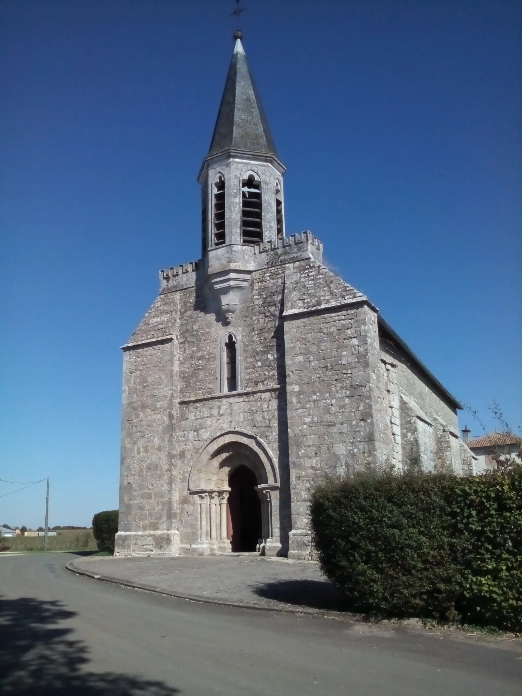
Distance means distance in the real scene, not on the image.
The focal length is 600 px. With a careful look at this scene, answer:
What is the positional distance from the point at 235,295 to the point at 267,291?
103cm

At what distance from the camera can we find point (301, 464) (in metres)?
15.4

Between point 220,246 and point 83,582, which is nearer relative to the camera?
point 83,582

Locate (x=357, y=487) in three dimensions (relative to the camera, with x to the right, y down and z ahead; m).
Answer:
(1.37, 1.98, 8.54)

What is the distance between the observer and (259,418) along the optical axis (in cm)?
1673

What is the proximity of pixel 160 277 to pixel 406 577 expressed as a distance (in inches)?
562

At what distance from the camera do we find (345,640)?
7.07m

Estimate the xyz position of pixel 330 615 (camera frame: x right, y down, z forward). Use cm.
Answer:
(96, 372, 833)

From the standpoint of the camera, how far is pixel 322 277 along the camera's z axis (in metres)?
16.6

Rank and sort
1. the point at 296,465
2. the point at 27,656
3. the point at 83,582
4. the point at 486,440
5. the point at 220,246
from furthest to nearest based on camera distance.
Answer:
1. the point at 486,440
2. the point at 220,246
3. the point at 296,465
4. the point at 83,582
5. the point at 27,656

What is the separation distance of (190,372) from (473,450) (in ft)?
110

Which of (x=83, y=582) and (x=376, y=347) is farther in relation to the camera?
(x=376, y=347)

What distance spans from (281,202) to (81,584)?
42.9 feet

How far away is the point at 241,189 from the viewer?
19.0 meters

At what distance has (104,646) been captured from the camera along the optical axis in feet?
21.6

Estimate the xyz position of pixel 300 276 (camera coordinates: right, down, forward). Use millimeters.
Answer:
(1127, -2036, 16984)

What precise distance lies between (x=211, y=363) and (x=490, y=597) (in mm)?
11837

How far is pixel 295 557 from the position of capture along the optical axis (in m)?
14.6

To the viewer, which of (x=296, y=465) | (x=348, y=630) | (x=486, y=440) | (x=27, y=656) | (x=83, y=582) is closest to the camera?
(x=27, y=656)

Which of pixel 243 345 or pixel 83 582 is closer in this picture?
pixel 83 582

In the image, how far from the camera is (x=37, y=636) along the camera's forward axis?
278 inches

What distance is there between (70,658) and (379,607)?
4004 mm

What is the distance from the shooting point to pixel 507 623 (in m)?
7.22
